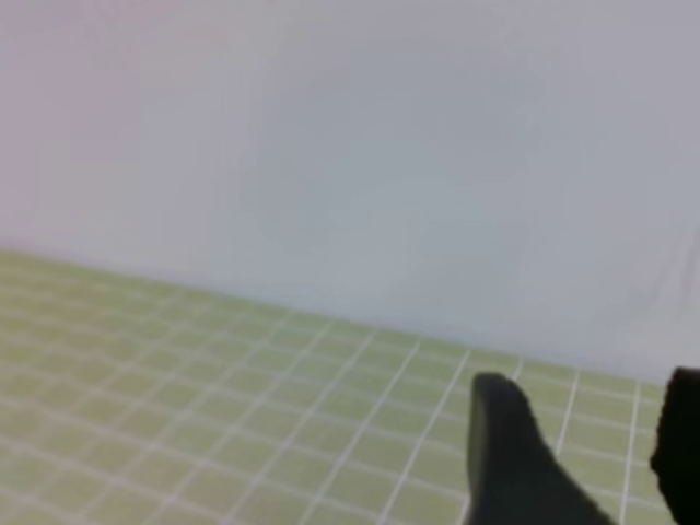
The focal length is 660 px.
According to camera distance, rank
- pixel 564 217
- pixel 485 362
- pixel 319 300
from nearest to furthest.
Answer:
pixel 564 217
pixel 485 362
pixel 319 300

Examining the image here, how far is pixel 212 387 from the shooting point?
58.2 cm

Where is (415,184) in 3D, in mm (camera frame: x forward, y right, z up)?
(589, 68, 86)

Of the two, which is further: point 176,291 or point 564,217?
point 176,291

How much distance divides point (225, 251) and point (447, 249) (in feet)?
0.83

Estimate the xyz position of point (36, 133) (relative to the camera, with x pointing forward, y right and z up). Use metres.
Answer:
(0.797, -0.359, 0.174)

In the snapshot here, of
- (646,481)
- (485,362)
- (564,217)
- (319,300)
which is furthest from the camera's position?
(319,300)

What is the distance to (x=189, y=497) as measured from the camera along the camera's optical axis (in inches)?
18.22

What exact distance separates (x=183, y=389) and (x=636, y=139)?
0.42 metres

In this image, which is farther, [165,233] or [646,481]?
[165,233]

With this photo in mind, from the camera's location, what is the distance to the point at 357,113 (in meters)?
0.59

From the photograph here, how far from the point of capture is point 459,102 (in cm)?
54.0

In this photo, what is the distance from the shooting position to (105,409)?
1.839 ft

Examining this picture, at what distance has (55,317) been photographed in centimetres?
71.9

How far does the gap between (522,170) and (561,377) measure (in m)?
0.18

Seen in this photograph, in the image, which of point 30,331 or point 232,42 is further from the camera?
point 30,331

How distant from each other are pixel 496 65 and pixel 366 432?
0.30 metres

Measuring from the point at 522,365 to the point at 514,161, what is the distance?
0.592 ft

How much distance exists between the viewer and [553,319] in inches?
23.08

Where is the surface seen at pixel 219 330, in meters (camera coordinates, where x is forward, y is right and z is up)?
(0.672, -0.121, -0.051)

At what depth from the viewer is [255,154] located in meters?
0.65

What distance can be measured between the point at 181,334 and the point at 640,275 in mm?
426

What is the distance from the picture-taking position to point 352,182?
0.62 metres
